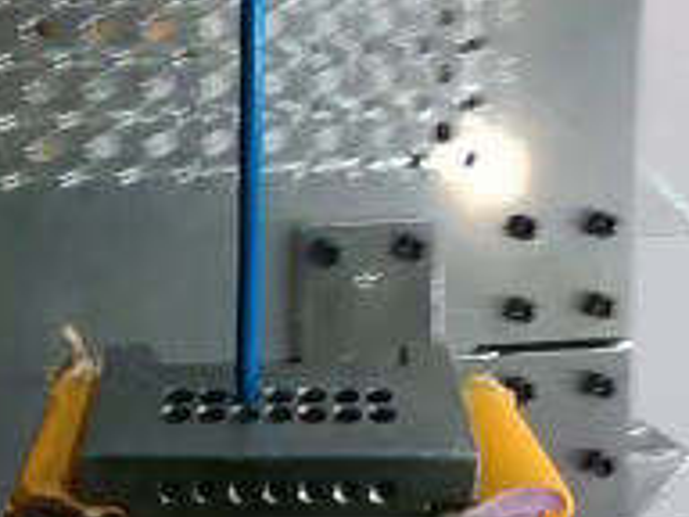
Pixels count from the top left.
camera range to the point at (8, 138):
0.361 m
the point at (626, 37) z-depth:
0.393 m
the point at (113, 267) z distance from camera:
0.373 m
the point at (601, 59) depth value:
0.393 m
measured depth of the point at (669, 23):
0.413 m
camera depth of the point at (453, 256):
0.394 m
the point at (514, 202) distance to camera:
0.396 m
